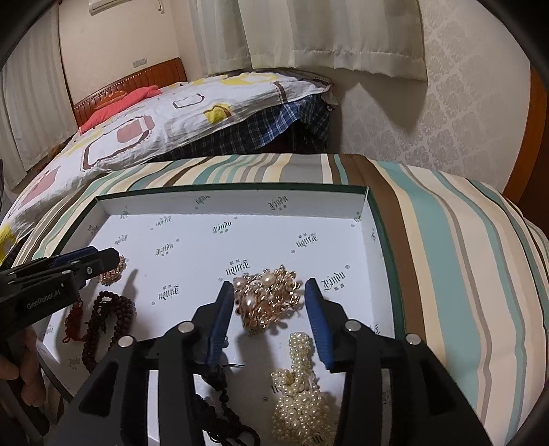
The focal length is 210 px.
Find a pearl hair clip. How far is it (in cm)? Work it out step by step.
Position in the image: (264, 297)
Edges: (263, 271), (274, 323)
Apparent size = √((274 − 263)² + (323 − 271)²) = 53 px
Real size ≈ 3.5 cm
Distance from the camera = focal length × real size / apparent size = 210 × 3.5 / 53 = 13.9 cm
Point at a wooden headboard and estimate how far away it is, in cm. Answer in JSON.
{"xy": [166, 73], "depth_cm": 169.9}
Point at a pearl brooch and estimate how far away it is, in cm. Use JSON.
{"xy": [302, 412], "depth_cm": 7.4}
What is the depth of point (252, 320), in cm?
12.1
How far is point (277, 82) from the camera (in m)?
0.612
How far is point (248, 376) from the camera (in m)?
0.104
